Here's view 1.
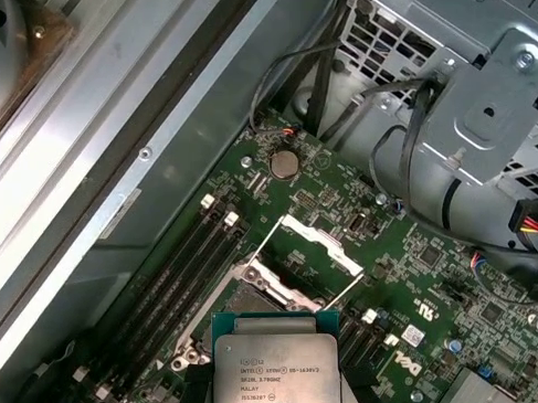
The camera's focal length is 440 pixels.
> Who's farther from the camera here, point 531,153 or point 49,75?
point 49,75
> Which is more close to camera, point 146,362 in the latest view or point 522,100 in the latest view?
point 522,100 in the latest view
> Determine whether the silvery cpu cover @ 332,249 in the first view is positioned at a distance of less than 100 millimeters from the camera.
no
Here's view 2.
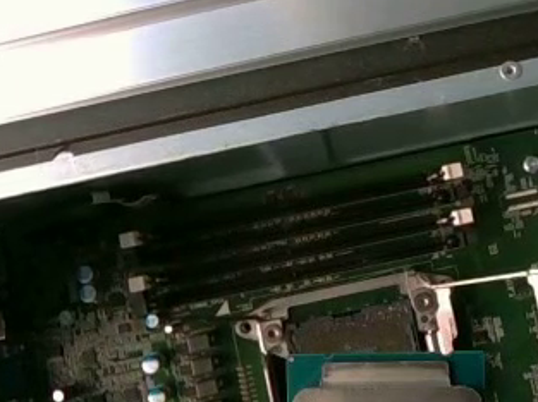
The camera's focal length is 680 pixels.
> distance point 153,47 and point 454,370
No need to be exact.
168 millimeters
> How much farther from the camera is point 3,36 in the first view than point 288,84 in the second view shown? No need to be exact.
138 millimeters
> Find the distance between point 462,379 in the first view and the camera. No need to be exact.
302 millimeters
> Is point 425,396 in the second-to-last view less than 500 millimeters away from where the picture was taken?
yes
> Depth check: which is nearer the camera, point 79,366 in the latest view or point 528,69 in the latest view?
point 528,69 in the latest view
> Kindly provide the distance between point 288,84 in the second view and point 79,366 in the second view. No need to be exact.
210 millimeters
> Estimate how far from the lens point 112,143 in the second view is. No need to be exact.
178 millimeters
